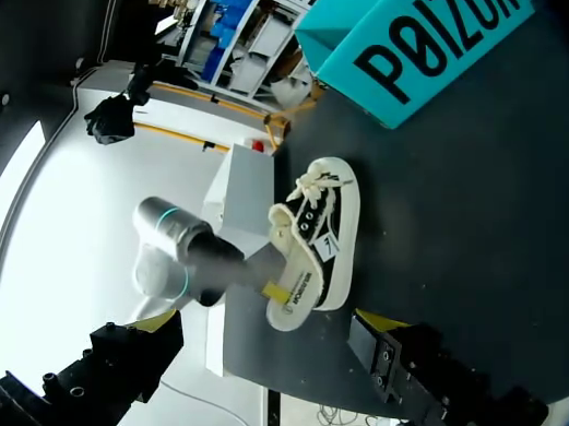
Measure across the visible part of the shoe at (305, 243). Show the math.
True size ≈ 12.8 cm
Edge pixels: (272, 243), (354, 245)
Size in pixels = √((354 − 272)² + (245 − 243)²) = 82 px
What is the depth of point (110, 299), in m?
1.32
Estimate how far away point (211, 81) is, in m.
1.97
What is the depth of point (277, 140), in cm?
233.7
